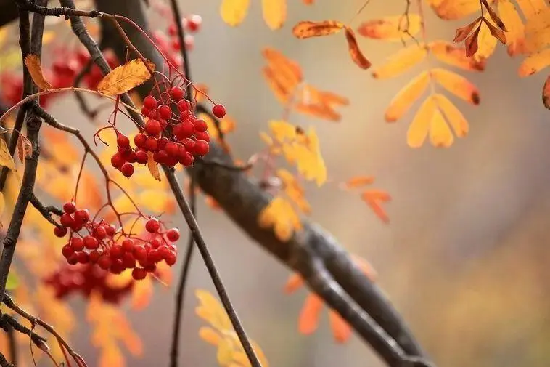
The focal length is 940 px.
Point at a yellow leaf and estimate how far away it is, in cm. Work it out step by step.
Pixel: (391, 27)
Opposite edges: (357, 30), (420, 24)
Size in pixels = √((420 − 357)² + (30 − 24)²) = 63 px
Real size ≈ 4.1 cm
Distance = focal length × real size / size in pixels = 940 × 4.1 / 63 = 61.2 cm
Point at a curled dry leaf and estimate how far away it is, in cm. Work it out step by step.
Pixel: (125, 77)
Opposite edges: (97, 90), (154, 64)
Size in pixels = √((154 − 97)² + (90 − 64)²) = 63 px
Real size ≈ 3.3 cm
Distance = focal length × real size / size in pixels = 940 × 3.3 / 63 = 49.2 cm
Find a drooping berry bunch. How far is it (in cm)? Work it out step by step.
Pixel: (115, 244)
Opposite edges: (54, 231), (175, 256)
Size in pixels = √((175 − 54)² + (256 − 231)²) = 124 px
Real size ≈ 7.6 cm
Distance = focal length × real size / size in pixels = 940 × 7.6 / 124 = 57.6 cm
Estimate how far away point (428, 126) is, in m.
0.66
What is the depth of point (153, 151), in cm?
50.2
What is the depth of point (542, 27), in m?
0.54
